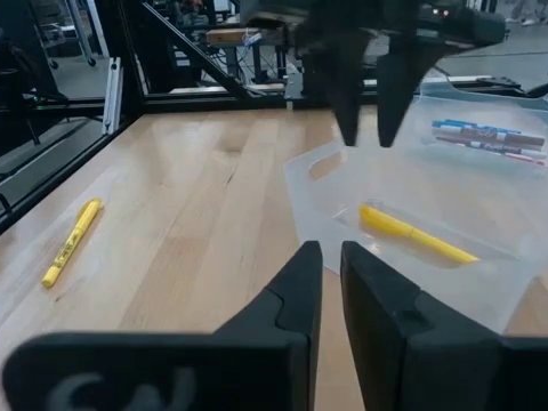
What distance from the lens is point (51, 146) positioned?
64.7 centimetres

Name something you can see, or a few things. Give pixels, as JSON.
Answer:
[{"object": "clear tub", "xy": [523, 247]}]

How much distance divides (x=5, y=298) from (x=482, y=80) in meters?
0.866

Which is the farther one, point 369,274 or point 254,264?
point 254,264

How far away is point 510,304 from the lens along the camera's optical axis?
257 mm

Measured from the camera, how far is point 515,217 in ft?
1.172

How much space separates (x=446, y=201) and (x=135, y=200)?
1.195ft

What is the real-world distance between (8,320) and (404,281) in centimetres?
33.2

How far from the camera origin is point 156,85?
31.95 inches

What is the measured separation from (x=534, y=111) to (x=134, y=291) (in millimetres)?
462

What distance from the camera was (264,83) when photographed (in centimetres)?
80.5

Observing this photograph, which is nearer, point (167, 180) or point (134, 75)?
point (167, 180)

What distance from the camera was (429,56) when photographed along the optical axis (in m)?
0.253

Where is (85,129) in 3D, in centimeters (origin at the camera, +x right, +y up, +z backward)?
(-36.1, 14.6, -72.6)

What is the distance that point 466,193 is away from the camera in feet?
1.316

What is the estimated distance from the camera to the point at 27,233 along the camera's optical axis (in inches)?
16.11

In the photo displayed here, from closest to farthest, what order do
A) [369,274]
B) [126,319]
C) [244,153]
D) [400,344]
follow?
[400,344] → [369,274] → [126,319] → [244,153]

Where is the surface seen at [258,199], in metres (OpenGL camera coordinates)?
(-0.017, 0.007, -0.440)
